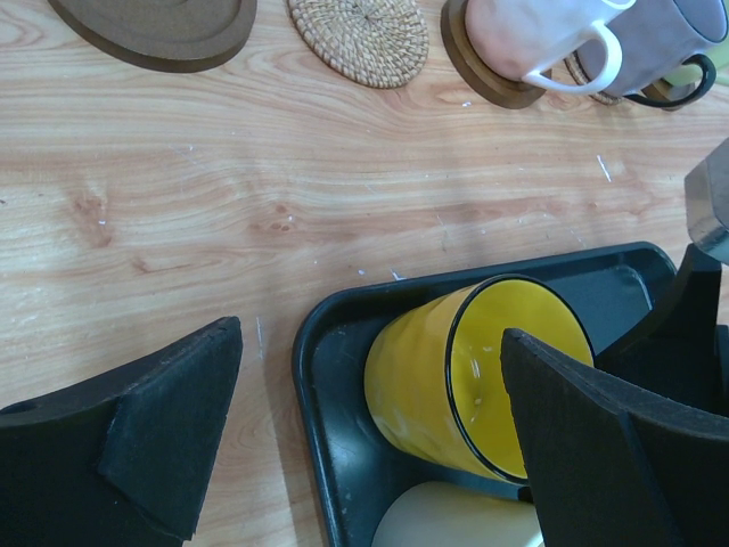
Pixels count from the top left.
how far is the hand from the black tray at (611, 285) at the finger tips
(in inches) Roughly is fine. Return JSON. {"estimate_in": 12}
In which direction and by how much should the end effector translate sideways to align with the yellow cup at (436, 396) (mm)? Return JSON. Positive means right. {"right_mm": 27}
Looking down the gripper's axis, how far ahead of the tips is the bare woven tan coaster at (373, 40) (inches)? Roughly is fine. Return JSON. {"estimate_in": 9}
